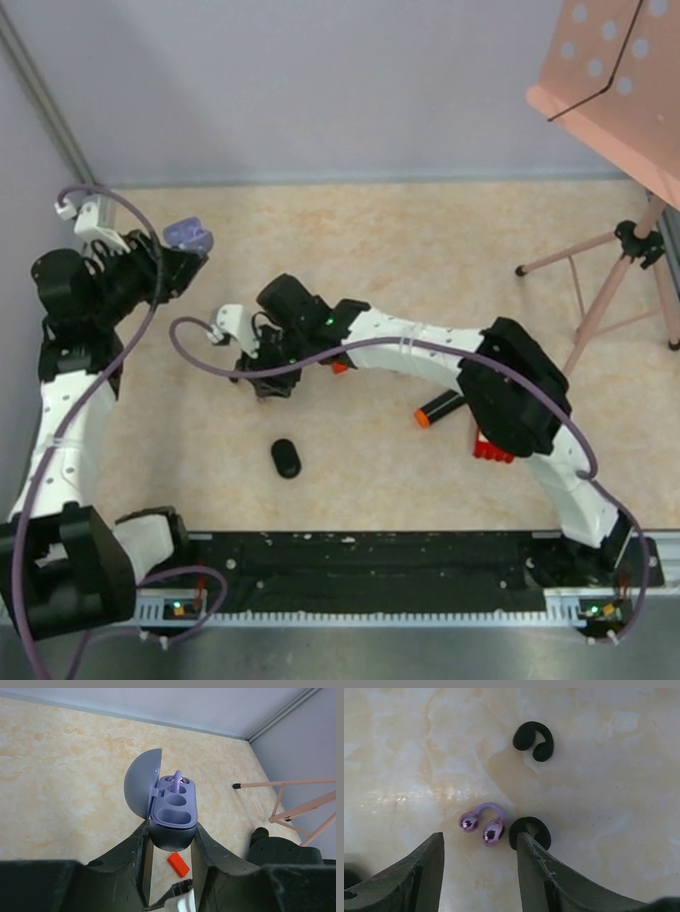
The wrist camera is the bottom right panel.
the purple earbud at (494, 833) lateral offset: 0.7 centimetres right
gripper advance to level with the purple earbud at (494, 833): 2.0 centimetres
